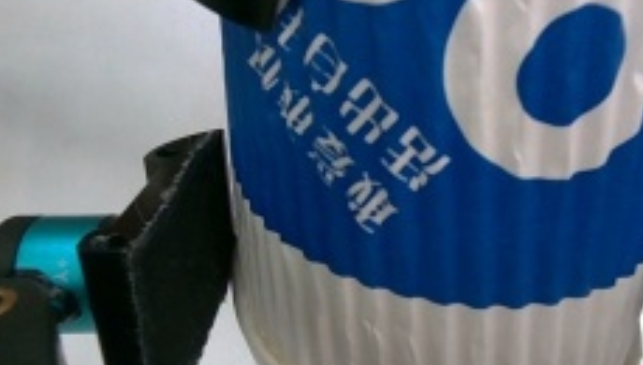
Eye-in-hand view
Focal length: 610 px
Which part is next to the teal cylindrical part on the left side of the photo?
A black gripper finger is next to the teal cylindrical part.
How much distance lies between point <431, 108> and point <26, 49>, point to point, in centimeters? Use a full sentence.
The segment joining point <431, 108> and point <26, 49> has a length of 32.0 centimetres.
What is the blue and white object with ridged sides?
A paper cup
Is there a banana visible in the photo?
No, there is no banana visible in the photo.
Estimate the real-world distance between point <108, 40> and the cup at <445, 150>. Measure in centimeters. Use a full sentence.
The cup at <445, 150> lies at a distance from point <108, 40> of about 30.8 centimetres.
What is the distance between the camera and the cup at <445, 150>, in centimeters? Use a full sentence.
In this image, the depth of the cup at <445, 150> is roughly 8.4 centimetres.
